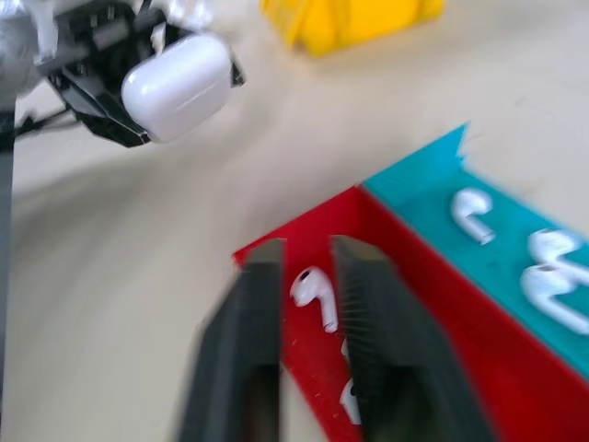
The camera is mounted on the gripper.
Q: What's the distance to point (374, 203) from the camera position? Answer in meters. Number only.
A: 0.187
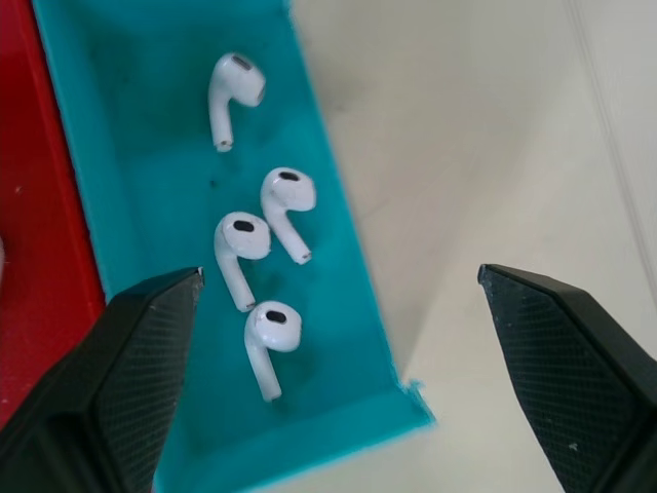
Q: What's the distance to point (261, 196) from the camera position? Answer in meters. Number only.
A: 0.183
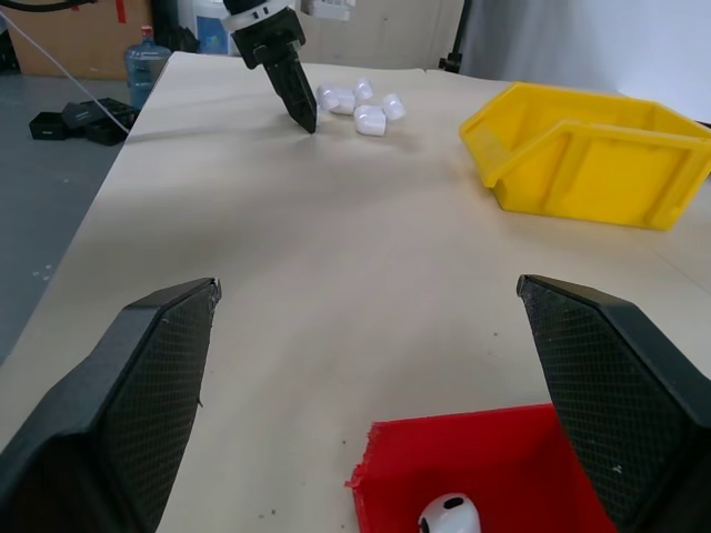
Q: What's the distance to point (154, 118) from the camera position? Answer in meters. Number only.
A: 0.447
